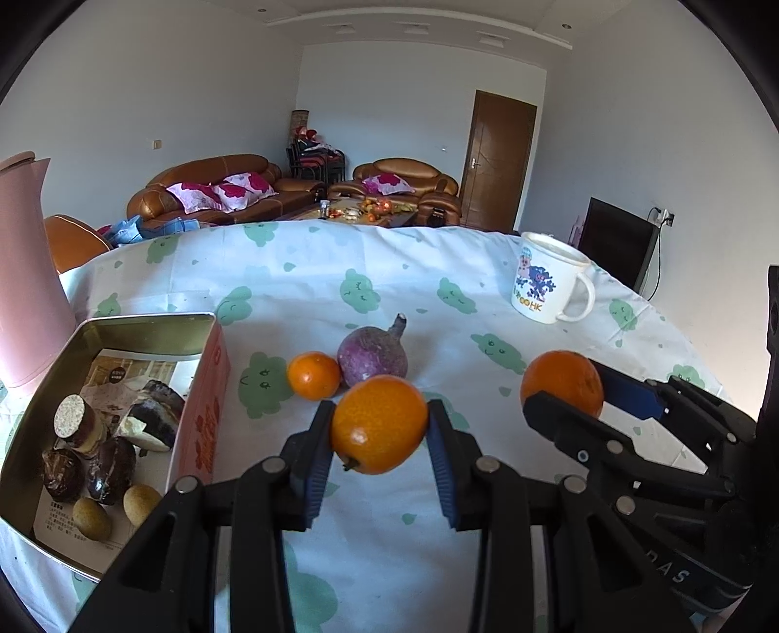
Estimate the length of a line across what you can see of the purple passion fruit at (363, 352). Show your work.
Real size ≈ 4.6 cm
Edges: (337, 357), (402, 346)
Size in the image = sqrt((402 - 337)^2 + (357 - 346)^2) = 66 px
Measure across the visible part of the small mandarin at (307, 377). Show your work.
Real size ≈ 3.7 cm
Edges: (289, 382), (340, 369)
Size in the image = sqrt((340 - 289)^2 + (382 - 369)^2) = 53 px
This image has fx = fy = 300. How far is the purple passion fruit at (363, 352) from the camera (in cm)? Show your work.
Depth = focal length * real size / size in the image = 300 * 4.6 / 66 = 20.9 cm
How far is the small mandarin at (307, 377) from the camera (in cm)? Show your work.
Depth = focal length * real size / size in the image = 300 * 3.7 / 53 = 20.9 cm
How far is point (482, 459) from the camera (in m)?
0.08
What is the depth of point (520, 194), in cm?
360.1
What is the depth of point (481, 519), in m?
0.06
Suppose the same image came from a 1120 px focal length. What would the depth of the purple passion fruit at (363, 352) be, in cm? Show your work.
Depth = focal length * real size / size in the image = 1120 * 4.6 / 66 = 78.1 cm
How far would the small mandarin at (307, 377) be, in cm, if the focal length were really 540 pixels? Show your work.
Depth = focal length * real size / size in the image = 540 * 3.7 / 53 = 37.7 cm
